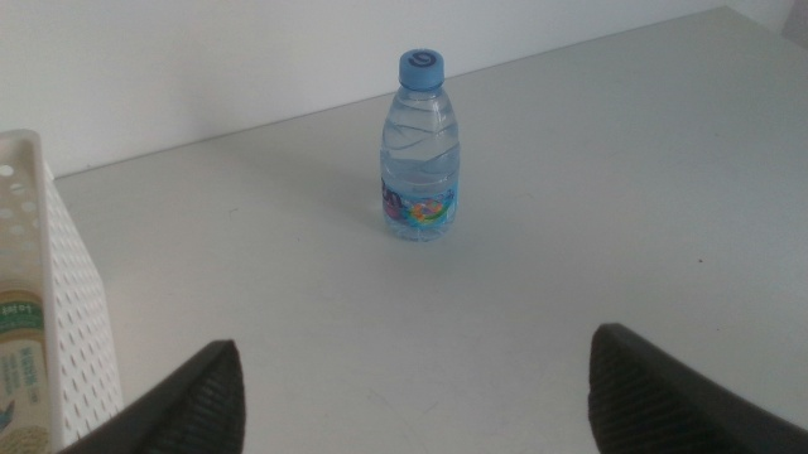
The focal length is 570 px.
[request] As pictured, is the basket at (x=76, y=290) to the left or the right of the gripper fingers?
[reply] left
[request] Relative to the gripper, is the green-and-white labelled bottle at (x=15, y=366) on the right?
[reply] no
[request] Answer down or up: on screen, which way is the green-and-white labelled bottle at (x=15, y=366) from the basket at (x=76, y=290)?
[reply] down
